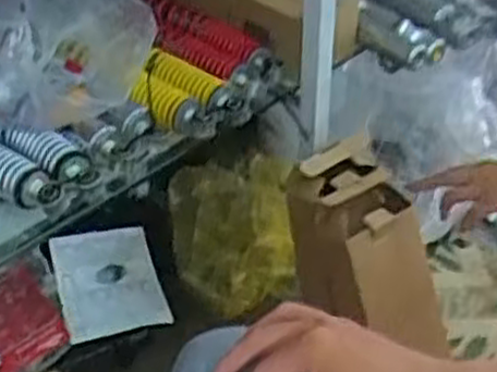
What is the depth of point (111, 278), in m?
1.167
